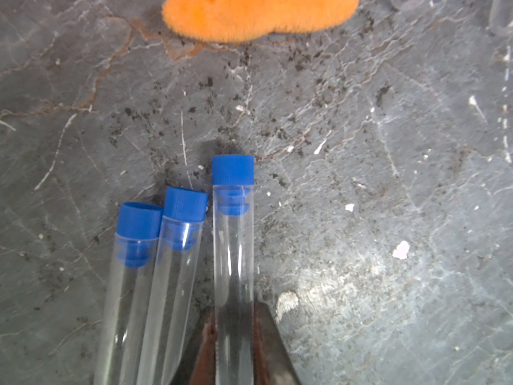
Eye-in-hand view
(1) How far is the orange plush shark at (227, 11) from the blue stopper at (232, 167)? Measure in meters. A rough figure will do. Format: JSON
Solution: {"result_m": 0.05}
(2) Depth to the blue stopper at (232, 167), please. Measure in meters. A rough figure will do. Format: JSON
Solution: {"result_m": 0.09}
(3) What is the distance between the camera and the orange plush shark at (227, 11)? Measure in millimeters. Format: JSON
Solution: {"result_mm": 80}
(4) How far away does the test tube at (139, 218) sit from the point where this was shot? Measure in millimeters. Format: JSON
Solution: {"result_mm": 86}
